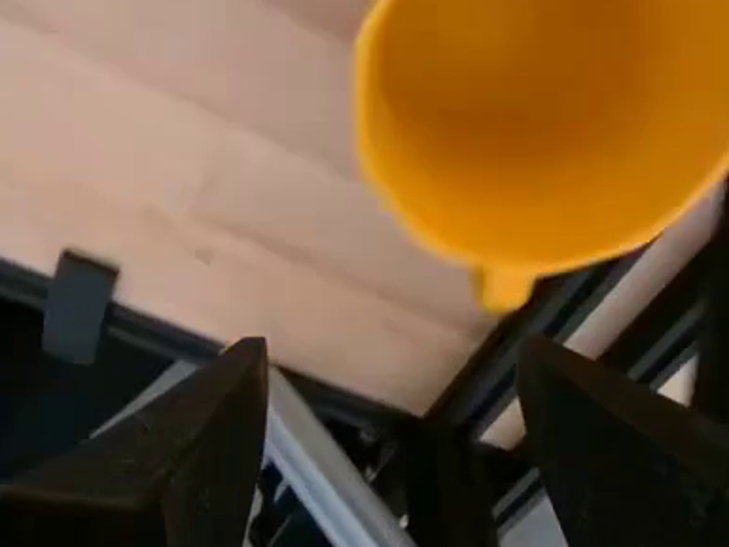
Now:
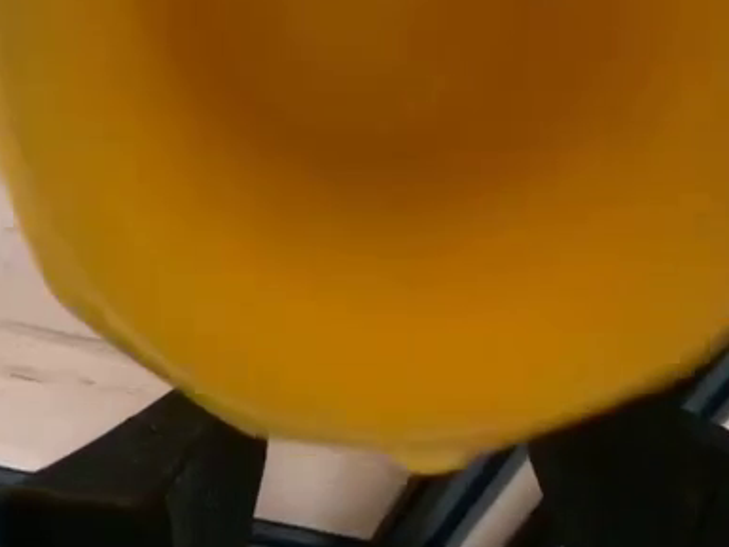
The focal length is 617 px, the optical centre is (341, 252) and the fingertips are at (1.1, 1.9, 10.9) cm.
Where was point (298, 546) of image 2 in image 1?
[360, 411]
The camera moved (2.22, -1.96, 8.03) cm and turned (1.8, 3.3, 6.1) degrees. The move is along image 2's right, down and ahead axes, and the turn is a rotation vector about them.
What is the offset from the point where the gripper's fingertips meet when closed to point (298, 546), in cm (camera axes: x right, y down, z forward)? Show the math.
Match in image 1: (360, 411)
Lens distortion: small
With the camera's turn undone = (360, 411) rotated by (-1.8, -3.3, -6.1) degrees = (342, 431)
Shift in y = 431 - 546 = -115 px
Pixels from centre = 431 - 252 = 179 px
Depth = (focal length · move down - pixels from centre · move ahead) / shift = (617 · (-1.96) - 179 · 8.03) / (-115) = (-1209.32 - 1437.37) / (-115) = -2646.69 / (-115) = 23.0 cm
Right of the camera = (x - centre x) · depth / focal length = (298 - 341) · 23.0 / 617 = -1.6 cm
Down from the camera = (y - centre y) · depth / focal length = (546 - 252) · 23.0 / 617 = 11.0 cm
From the fingertips = (right, down, depth) - fingertips = (-1.6, 11.0, 23.0) - (1.1, 1.9, 10.9) = (-2.7, 9.1, 12.1) cm
Between the fingers? no
